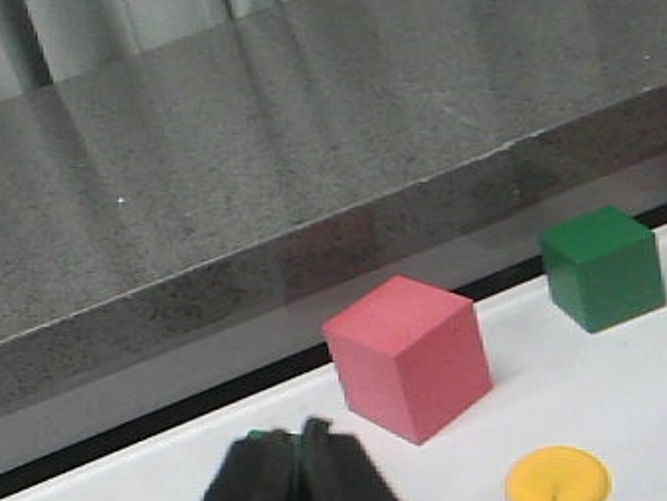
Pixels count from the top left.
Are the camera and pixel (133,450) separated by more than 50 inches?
no
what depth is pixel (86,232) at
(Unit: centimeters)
65.9 centimeters, roughly.
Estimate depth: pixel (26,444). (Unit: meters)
Around 0.578 meters.
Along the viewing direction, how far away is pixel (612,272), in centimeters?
I'd estimate 55.1 centimeters.
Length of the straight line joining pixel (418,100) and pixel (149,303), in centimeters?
Close to 26.6 centimeters.
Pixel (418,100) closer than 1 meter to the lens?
yes
